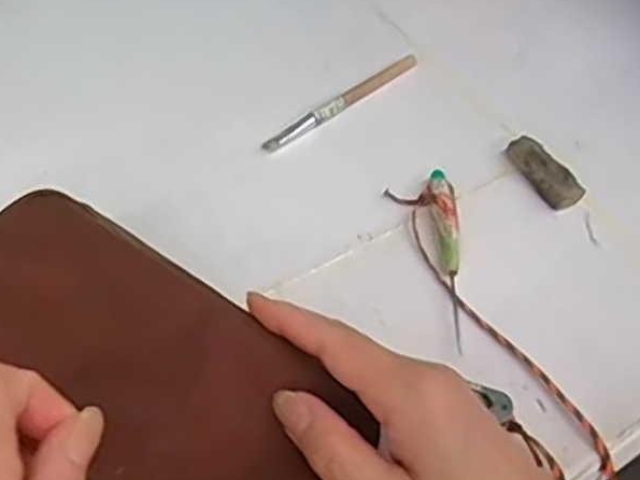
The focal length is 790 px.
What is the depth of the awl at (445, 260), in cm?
42.0
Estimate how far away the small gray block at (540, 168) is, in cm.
46.8
